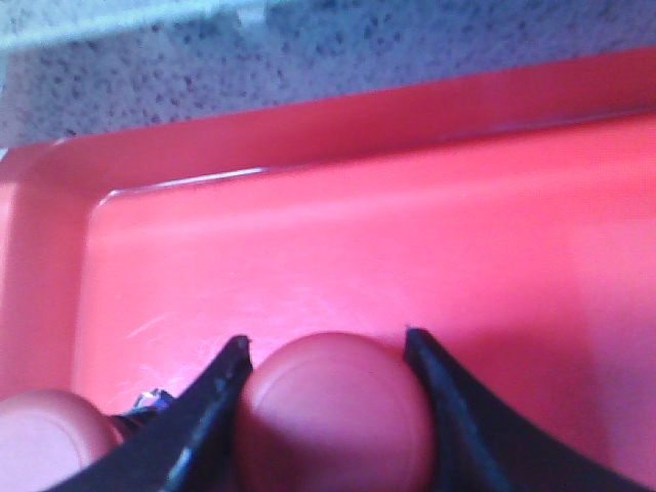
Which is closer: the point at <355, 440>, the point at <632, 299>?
The point at <355, 440>
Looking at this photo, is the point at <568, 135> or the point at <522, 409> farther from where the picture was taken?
The point at <568, 135>
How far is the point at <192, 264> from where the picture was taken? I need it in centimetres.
18.9 cm
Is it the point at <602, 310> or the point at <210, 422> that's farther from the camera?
The point at <602, 310>
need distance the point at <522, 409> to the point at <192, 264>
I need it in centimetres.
12.2 cm
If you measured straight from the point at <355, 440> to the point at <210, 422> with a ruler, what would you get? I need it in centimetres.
2.4 cm
